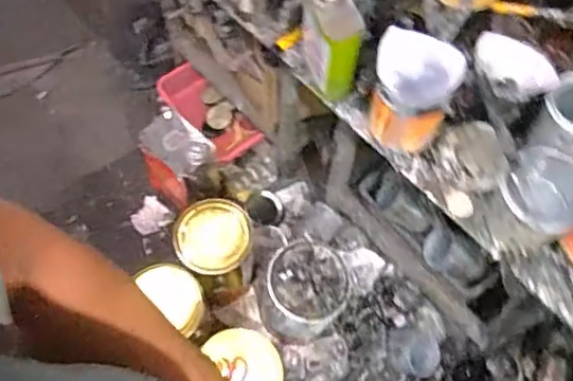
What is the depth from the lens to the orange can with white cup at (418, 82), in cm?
92.8
